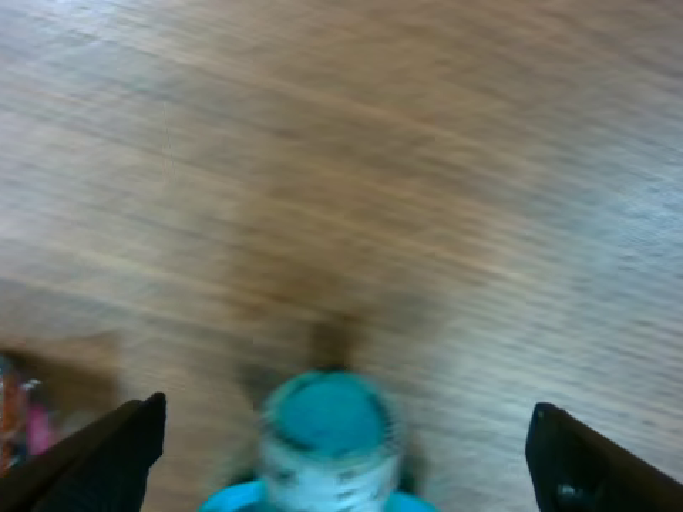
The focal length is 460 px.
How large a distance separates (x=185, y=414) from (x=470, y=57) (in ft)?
0.391

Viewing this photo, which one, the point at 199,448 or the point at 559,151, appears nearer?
the point at 559,151

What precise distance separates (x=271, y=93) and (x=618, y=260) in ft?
0.293

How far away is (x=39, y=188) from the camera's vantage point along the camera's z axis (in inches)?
4.08

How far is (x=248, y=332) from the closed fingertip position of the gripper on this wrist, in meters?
0.038

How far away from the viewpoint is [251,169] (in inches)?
3.99

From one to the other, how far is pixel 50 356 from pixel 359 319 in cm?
8.5

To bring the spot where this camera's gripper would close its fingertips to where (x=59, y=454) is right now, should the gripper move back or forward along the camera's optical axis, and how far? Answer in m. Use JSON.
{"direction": "back", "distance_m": 0.027}

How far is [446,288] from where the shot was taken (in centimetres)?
11.4

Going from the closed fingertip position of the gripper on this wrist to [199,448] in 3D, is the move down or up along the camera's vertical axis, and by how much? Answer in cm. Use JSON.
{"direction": "down", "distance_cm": 2.4}

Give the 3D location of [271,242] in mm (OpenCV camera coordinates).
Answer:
(-17, -3, 109)

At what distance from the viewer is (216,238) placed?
0.109 m

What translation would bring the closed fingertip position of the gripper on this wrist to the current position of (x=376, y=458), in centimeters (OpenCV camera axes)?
(0.8, 0.8, 0.2)

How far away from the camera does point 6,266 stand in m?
0.113

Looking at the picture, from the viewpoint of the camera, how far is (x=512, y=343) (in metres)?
0.121

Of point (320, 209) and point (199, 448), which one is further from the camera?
point (199, 448)

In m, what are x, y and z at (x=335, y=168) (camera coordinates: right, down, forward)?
(-0.001, -0.019, 0.101)

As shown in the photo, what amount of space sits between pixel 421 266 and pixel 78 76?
85mm

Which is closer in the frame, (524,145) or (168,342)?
(524,145)

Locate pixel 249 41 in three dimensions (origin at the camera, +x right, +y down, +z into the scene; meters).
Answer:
(-0.018, -0.042, 0.090)

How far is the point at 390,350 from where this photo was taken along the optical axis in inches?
4.84

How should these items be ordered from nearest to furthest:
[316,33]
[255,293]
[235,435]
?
[316,33]
[255,293]
[235,435]

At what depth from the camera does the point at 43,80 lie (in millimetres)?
93

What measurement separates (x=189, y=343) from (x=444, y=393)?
71mm

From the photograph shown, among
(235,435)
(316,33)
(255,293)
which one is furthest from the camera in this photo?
(235,435)

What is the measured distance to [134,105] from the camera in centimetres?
9.6

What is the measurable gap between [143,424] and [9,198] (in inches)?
2.41
